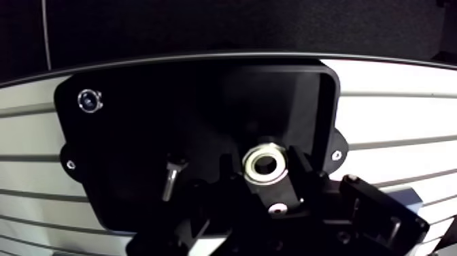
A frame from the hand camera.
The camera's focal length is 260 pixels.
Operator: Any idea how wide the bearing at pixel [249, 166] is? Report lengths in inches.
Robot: Something like 1.1 inches.
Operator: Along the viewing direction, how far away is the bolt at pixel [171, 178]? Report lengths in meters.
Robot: It's 0.198 meters away.
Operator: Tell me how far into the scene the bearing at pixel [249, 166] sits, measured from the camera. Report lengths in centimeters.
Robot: Estimated at 17.6 centimeters.
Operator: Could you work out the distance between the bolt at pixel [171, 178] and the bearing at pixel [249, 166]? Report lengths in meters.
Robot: approx 0.063 meters
